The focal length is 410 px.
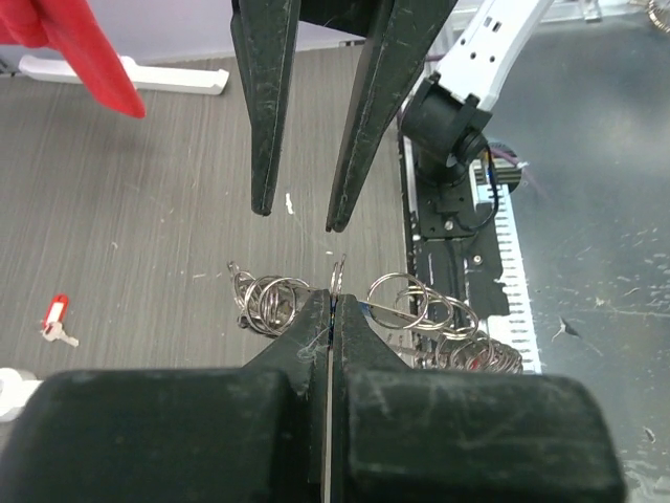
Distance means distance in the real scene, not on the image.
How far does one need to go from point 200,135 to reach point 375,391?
0.64m

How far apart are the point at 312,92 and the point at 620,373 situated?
0.54 meters

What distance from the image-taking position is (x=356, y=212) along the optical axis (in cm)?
53.9

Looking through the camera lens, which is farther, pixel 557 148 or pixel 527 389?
pixel 557 148

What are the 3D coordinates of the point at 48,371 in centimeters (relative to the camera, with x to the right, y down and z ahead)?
(-35.5, 14.6, 50.3)

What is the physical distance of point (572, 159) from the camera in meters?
0.53

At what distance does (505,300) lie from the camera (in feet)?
1.56

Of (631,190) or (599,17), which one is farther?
(599,17)

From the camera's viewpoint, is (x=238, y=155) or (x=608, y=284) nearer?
(x=608, y=284)

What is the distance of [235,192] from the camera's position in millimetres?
571

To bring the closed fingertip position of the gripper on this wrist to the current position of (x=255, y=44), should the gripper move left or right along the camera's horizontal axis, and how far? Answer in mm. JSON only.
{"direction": "left", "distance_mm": 18}

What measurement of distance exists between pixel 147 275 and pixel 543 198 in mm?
522

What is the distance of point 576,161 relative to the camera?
0.53 meters

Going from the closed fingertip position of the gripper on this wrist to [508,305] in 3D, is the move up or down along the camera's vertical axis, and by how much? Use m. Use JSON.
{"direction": "down", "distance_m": 0.043}

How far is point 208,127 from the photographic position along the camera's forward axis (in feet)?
2.03

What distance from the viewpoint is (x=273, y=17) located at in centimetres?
10.2

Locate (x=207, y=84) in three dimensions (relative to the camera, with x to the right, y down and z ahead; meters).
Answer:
(-0.196, -0.259, 0.627)

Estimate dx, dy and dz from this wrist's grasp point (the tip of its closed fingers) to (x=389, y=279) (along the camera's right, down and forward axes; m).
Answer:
(0.069, 0.015, 0.352)

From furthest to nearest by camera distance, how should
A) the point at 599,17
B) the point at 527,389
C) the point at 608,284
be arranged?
the point at 599,17, the point at 608,284, the point at 527,389

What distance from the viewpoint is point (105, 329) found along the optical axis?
51.6 centimetres

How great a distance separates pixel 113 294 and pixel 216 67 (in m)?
0.40

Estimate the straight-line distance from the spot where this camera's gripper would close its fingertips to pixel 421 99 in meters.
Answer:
0.34

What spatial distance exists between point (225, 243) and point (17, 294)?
0.959ft

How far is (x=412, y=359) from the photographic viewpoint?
1.513 ft

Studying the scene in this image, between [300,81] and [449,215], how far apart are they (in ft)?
1.04

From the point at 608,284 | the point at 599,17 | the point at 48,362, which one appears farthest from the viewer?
the point at 599,17

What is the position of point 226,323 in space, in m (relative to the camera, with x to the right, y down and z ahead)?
(-0.133, 0.086, 0.503)
